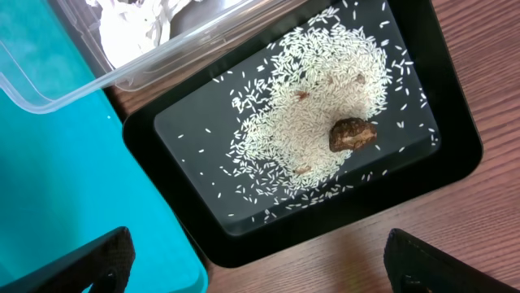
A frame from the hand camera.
Input: Estimate how much forward motion is left before the fingertips draw even with the tray at pixel (x=175, y=129). A rough figure will do.
Output: 7 inches
Input: Tell me the sideways offset of the tray at pixel (x=175, y=129) relative to the end effector. A rough figure will do.
Output: left: 3 inches
